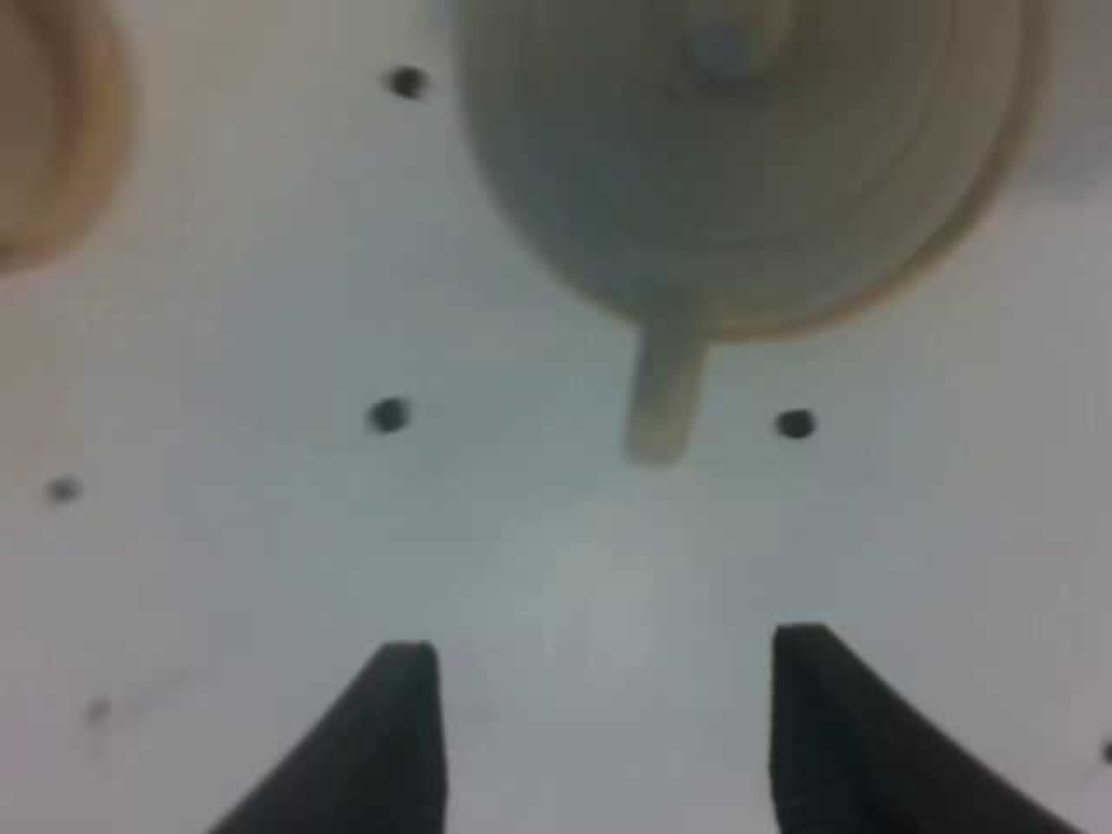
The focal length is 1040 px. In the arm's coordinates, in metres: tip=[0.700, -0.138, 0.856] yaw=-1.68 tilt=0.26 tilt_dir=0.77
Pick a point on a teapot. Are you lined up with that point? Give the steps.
Teapot: at (732, 138)
Where the gripper would land: (676, 446)
Gap right in the picture ≈ 0.010 m
Gap up in the picture ≈ 0.064 m
Picture right, in the arm's axes = (cos(yaw), sin(yaw)) = (cos(-1.68), sin(-1.68)) = (-0.109, -0.994)
Picture up, in the arm's axes = (-sin(yaw), cos(yaw)) = (0.994, -0.109)
Move = gap right × picture right + gap up × picture up = 0.010 × (-0.109, -0.994) + 0.064 × (0.994, -0.109) = (0.063, -0.017) m
Target = tip + move = (0.700, -0.138) + (0.063, -0.017) = (0.763, -0.155) m
Distance to move = √(0.063² + (-0.017)²) = 0.065 m
Lined up (within 0.02 m)? 0.065 ≥ 0.02, so no
